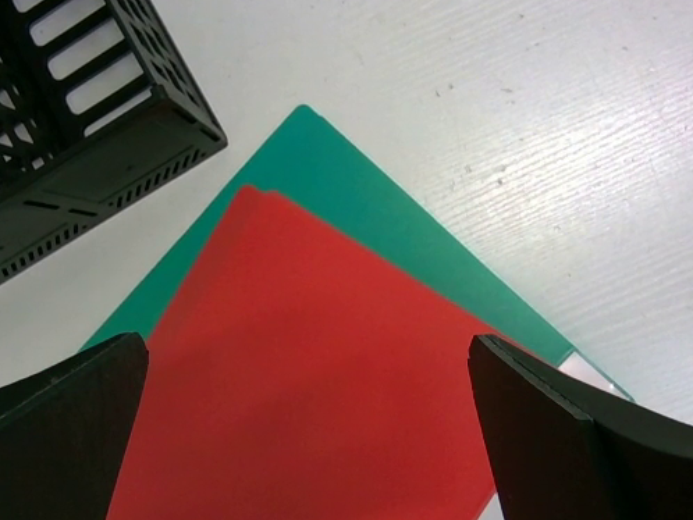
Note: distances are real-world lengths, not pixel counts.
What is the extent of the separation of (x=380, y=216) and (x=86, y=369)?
0.691 feet

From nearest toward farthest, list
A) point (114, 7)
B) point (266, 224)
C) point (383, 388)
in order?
1. point (114, 7)
2. point (383, 388)
3. point (266, 224)

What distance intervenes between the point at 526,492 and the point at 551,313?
0.661ft

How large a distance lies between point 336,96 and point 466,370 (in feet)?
0.544

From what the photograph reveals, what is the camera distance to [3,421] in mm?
83

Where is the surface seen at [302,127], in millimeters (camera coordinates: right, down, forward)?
(-25, -75, 311)

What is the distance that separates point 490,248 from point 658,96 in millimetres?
117

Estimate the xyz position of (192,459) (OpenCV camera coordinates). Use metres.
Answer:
(-0.086, 0.112, 0.295)

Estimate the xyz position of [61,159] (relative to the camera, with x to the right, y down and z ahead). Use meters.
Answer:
(-0.122, -0.043, 0.230)

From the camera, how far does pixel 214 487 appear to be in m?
0.291

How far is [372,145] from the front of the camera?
30.7cm

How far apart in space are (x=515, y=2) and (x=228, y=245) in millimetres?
205

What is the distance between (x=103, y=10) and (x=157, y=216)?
12.6 centimetres

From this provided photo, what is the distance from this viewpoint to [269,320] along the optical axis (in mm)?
298

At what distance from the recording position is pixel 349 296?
0.965 feet

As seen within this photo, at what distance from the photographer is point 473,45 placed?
11.93 inches

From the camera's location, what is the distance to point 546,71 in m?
0.299

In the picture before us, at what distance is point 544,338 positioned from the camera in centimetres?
29.1

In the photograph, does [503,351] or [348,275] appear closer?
[503,351]

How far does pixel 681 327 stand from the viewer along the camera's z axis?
28.8cm

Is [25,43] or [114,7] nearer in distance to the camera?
[114,7]

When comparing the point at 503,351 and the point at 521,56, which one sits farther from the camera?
the point at 521,56

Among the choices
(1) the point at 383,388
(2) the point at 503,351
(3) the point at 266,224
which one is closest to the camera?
(2) the point at 503,351
